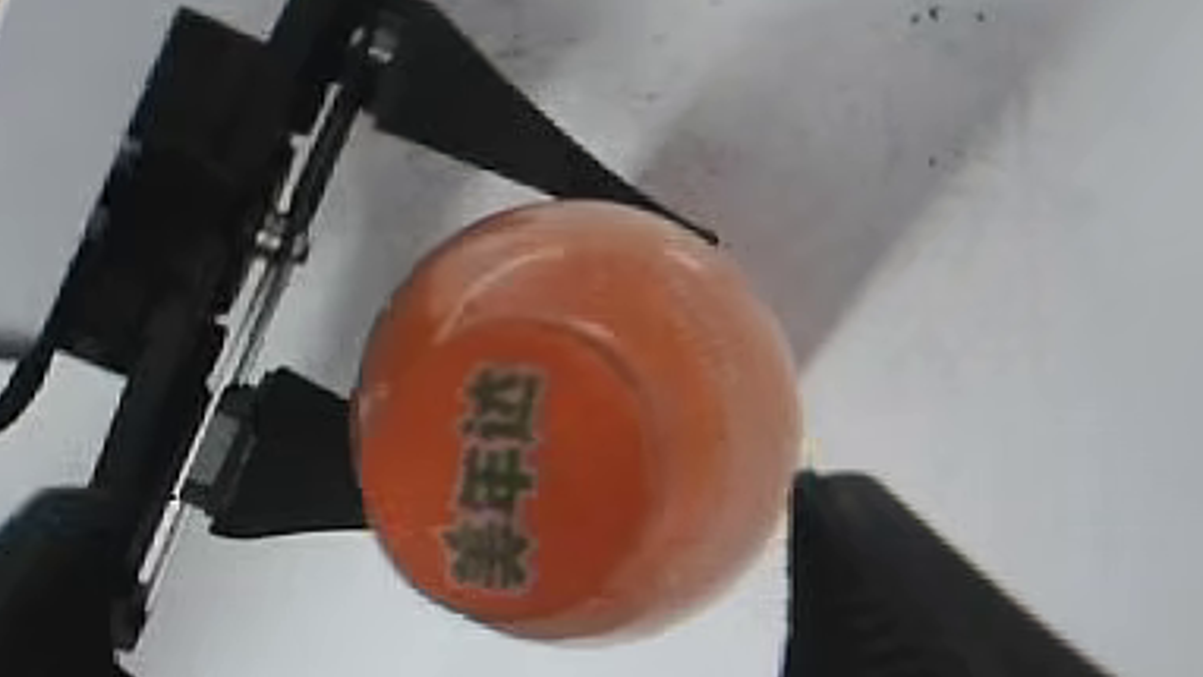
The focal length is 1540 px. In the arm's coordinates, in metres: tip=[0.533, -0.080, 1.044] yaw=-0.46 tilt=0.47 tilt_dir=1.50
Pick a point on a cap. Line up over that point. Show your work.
Cap: pixel (555, 429)
Spot straight below the gripper: (512, 532)
Gap right in the image ≈ 0.004 m
Gap up in the image ≈ 0.011 m
Image right, in the arm's axes = (cos(yaw), sin(yaw)) = (cos(-0.46), sin(-0.46)) = (0.896, -0.444)
Image up, in the arm's axes = (-sin(yaw), cos(yaw)) = (0.444, 0.896)
Move = gap right × image right + gap up × image up = 0.004 × (0.896, -0.444) + 0.011 × (0.444, 0.896) = (0.008, 0.008) m
Target = tip + move = (0.533, -0.080) + (0.008, 0.008) = (0.541, -0.072) m
Distance to move = √(0.008² + 0.008²) = 0.011 m
Lined up before the move (within 0.02 m)? 0.011 < 0.02, so yes
